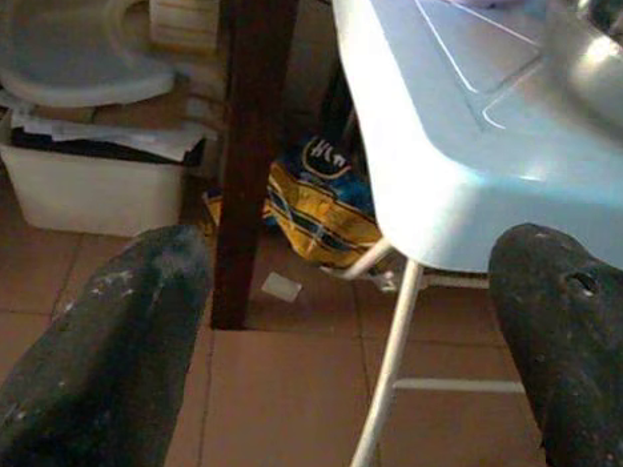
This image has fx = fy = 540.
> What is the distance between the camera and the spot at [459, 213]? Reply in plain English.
The spot at [459, 213] sits 19.7 cm from the camera.
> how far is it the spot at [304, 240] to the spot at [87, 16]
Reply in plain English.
A straight line from the spot at [304, 240] to the spot at [87, 16] would be 59.8 cm long.
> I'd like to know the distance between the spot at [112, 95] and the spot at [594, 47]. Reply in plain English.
The actual distance between the spot at [112, 95] and the spot at [594, 47] is close to 81.1 cm.
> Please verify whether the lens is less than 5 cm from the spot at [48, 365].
No
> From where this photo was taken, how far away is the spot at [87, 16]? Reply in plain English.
Relative to the camera, the spot at [87, 16] sits at a depth of 102.2 cm.
